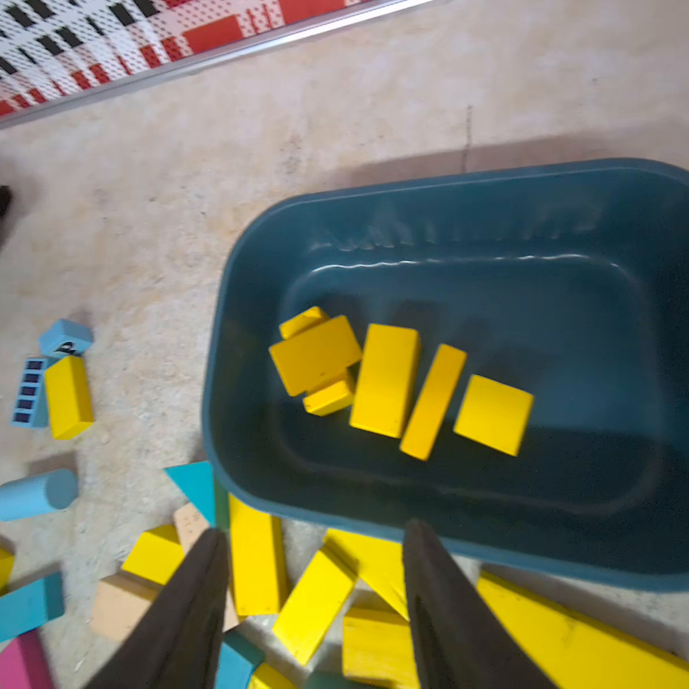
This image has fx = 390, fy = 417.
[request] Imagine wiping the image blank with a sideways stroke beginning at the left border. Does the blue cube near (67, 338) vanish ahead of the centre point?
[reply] yes
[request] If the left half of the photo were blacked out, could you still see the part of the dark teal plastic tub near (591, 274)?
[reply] yes
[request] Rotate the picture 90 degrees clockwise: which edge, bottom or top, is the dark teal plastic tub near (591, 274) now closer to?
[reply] bottom
